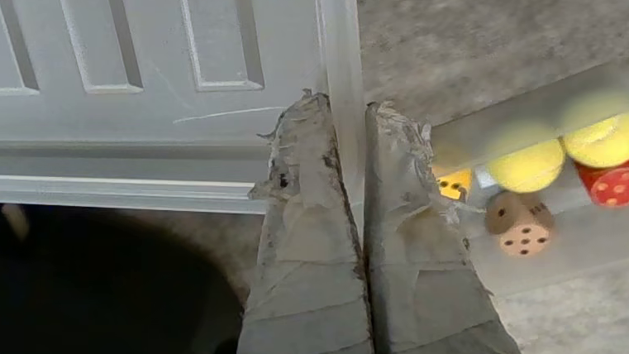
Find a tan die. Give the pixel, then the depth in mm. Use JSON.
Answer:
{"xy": [518, 224], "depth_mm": 524}

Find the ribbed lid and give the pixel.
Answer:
[43, 22]

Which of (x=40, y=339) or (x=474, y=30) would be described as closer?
(x=40, y=339)

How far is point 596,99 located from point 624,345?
446 millimetres

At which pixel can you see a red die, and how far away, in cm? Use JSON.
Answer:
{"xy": [614, 181], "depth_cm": 48.1}

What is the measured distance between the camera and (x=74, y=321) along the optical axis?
431 mm

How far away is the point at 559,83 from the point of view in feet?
1.559

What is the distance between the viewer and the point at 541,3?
435 mm

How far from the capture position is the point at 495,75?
0.480m

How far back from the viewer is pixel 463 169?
1.500 ft

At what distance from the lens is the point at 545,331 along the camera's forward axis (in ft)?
2.346

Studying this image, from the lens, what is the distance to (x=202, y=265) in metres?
0.637

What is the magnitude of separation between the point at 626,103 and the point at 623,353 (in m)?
0.472

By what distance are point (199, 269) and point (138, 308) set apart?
0.448 feet

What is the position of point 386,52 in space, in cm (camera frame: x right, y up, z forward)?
(6.3, 11.1, 47.2)

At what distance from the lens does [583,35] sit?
45.1 centimetres

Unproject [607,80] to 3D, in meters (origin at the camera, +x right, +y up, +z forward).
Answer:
(0.245, 0.081, 0.448)

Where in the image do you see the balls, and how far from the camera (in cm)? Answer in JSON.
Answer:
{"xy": [525, 164], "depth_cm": 46.4}

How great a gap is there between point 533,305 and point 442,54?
1.241 ft

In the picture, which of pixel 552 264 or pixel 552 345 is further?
pixel 552 345

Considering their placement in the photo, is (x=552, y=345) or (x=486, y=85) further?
(x=552, y=345)
